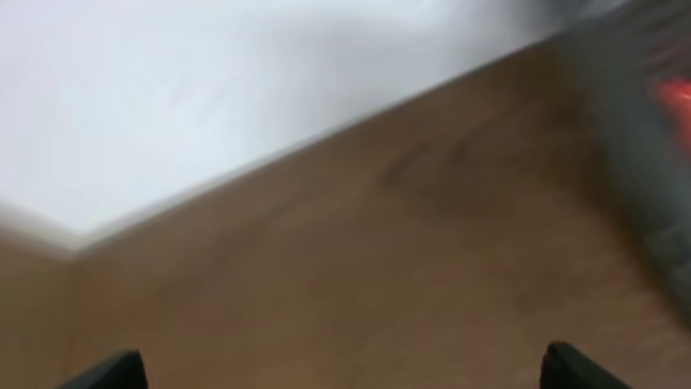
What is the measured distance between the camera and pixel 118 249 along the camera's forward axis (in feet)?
2.344

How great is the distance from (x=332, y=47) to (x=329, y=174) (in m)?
0.160

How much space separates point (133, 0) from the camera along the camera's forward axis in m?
0.433

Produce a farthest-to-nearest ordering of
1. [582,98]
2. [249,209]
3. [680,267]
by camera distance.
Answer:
[249,209], [582,98], [680,267]

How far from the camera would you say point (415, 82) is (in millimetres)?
592

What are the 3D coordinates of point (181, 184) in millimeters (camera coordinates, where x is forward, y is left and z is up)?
(696, 247, 15)

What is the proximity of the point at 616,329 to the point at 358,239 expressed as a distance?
10.55 inches

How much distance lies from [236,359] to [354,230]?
0.209m

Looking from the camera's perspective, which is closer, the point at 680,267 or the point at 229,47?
the point at 680,267

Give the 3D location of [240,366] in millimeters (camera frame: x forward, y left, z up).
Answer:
(546, 124, -203)

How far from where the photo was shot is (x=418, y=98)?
60.2 cm

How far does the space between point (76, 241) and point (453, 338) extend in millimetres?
623

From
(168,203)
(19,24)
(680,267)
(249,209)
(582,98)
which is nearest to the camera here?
(680,267)

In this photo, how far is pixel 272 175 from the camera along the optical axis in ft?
2.122

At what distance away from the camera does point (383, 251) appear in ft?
1.756

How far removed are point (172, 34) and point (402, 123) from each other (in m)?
0.284

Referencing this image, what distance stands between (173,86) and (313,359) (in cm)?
34.4

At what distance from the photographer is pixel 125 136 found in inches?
23.08

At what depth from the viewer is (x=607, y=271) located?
438 mm

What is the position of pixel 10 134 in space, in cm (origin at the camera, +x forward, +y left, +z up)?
(54.9, 40.5, 7.2)

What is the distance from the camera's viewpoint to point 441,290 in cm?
49.0

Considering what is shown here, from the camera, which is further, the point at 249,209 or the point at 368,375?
the point at 249,209

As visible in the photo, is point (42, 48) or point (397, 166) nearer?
point (42, 48)
